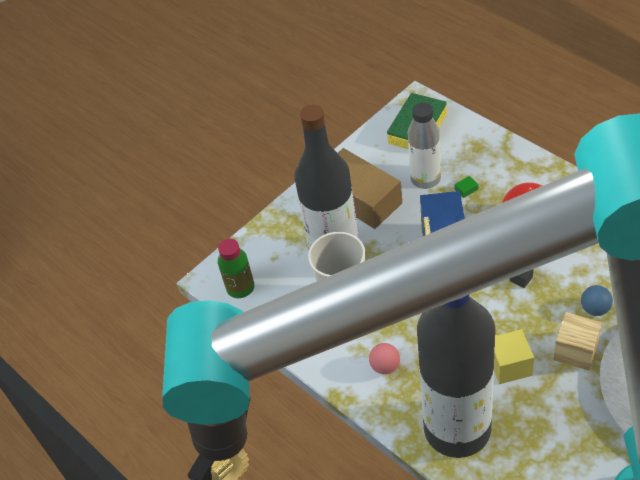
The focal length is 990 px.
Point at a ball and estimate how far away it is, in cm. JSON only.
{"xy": [384, 358], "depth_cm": 133.5}
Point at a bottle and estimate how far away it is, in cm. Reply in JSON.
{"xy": [323, 182], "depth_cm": 132.8}
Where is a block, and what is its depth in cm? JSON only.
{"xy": [466, 186], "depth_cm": 154.3}
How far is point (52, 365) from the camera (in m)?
2.53
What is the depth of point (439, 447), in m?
1.27
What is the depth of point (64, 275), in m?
2.71
